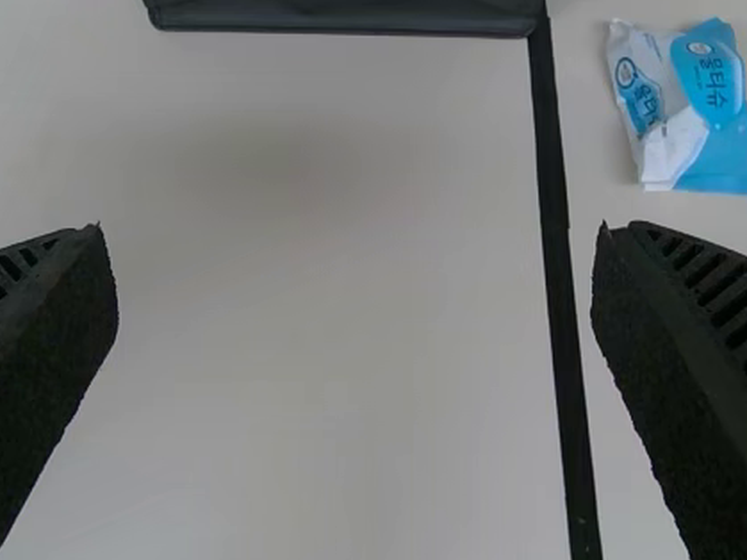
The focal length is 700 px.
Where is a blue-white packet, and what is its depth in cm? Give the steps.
Position in the image: (697, 138)
Opposite edges: (626, 125), (744, 92)
Size in pixels = √((744 − 626)² + (125 − 92)²) = 123 px
True size ≈ 7.9 cm
Distance = focal length × true size ÷ size in pixels = 700 × 7.9 ÷ 123 = 45.0 cm
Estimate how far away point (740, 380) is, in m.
0.077
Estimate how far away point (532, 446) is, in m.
0.410
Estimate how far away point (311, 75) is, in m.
0.517
